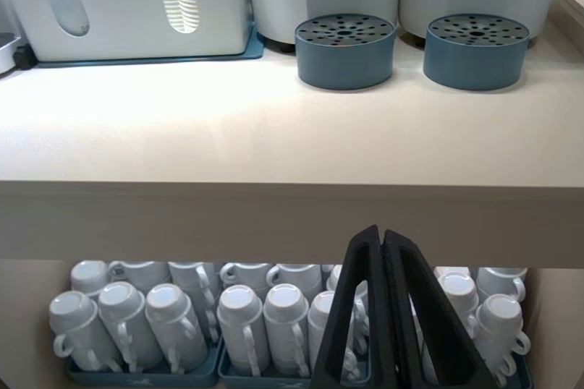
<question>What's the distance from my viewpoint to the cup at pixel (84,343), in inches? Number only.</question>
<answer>30</answer>
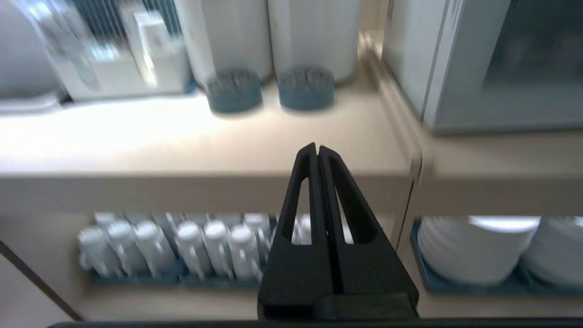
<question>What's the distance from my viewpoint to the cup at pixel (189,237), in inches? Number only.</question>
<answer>31</answer>
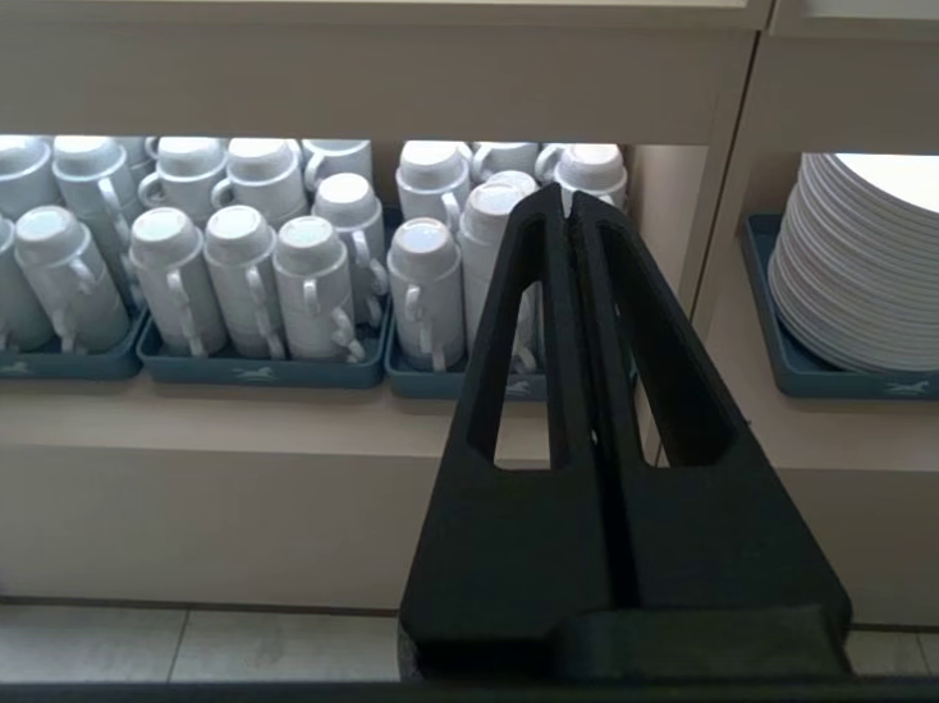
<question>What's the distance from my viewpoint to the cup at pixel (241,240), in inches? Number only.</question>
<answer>33</answer>
